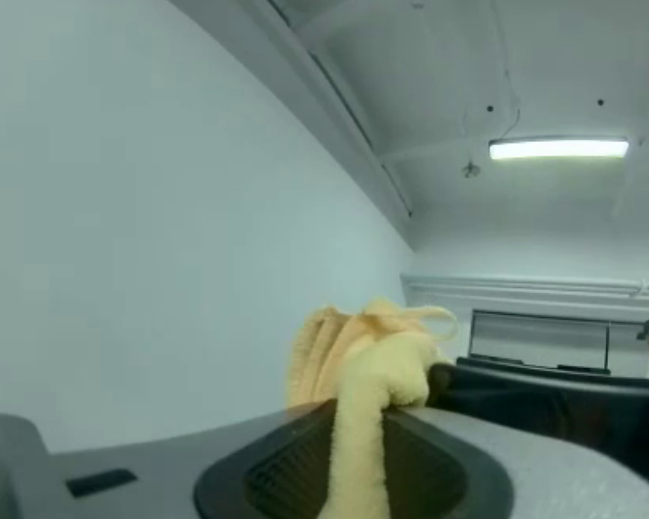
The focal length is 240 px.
> what is distance of the spot at pixel x=473, y=250 to the camera
(in millimetres)
2855 millimetres
> depth of the cloth at x=357, y=440
(in millimetres)
84 millimetres
> Please tell me the depth of the spot at pixel x=178, y=296 as seen from the camera. (in millimetres)
980 millimetres
> From this vantage point, how far off is the spot at pixel x=215, y=282, in millimetres?
1126 millimetres
> What is the Euclidean distance between the cloth at x=357, y=440 and the spot at pixel x=347, y=287, in millimetres?
1937 millimetres
> Measure the straight-line distance from the spot at pixel x=178, y=296 to the spot at pixel x=198, y=115. (in millimetres)
888 millimetres
> Depth ordering question: the spot at pixel x=347, y=287 in front of the spot at pixel x=198, y=115 relative to the camera?
No
